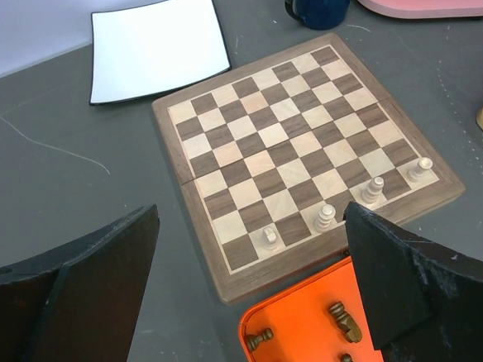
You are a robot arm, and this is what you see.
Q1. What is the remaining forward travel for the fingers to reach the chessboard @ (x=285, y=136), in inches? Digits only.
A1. 8.3

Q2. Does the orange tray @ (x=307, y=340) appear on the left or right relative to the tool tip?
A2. right

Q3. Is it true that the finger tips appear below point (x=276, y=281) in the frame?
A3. no

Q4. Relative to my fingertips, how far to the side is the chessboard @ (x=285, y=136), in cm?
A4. 4.3 to the right

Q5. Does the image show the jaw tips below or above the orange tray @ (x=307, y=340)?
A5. above

